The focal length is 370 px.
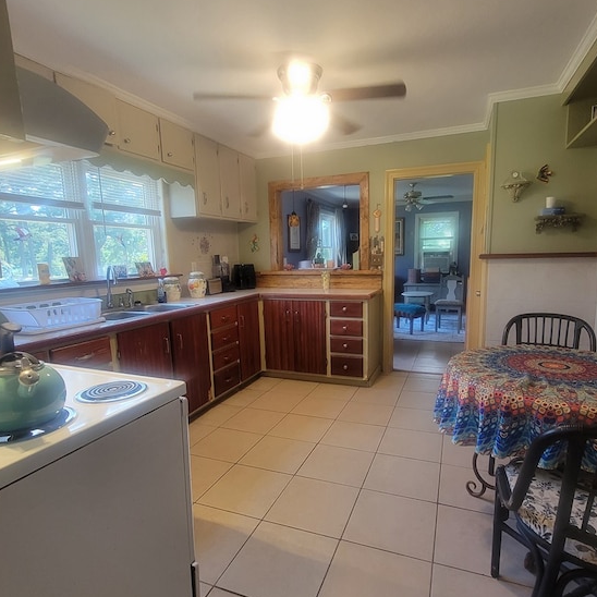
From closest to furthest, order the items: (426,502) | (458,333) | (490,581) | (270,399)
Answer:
1. (490,581)
2. (426,502)
3. (270,399)
4. (458,333)

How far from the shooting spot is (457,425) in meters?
1.47

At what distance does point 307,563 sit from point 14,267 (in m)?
2.43

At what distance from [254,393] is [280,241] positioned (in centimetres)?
184

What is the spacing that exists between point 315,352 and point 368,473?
1653 millimetres

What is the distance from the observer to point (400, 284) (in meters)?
8.28

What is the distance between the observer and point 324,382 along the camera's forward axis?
147 inches

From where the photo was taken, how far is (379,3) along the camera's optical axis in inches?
72.4

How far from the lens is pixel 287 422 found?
2.90m

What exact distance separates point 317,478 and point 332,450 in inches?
13.2

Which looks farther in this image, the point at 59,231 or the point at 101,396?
the point at 59,231

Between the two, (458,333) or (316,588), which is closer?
(316,588)

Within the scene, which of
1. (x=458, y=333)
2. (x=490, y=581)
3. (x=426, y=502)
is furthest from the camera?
(x=458, y=333)

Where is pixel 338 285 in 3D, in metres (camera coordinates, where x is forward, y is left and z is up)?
(4.17, -0.45, 0.13)

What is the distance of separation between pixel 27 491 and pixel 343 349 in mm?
3010

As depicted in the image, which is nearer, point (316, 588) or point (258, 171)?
point (316, 588)

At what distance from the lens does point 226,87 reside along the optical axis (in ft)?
8.90

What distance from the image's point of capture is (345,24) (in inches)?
78.5

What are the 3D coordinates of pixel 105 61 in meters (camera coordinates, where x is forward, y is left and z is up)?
(2.37, 1.15, 1.41)

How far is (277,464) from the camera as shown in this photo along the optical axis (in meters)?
2.30

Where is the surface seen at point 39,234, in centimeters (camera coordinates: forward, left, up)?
(261, 172, 42)

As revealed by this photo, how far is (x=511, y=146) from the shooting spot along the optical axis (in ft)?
9.38

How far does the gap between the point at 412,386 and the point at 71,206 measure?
3230 mm
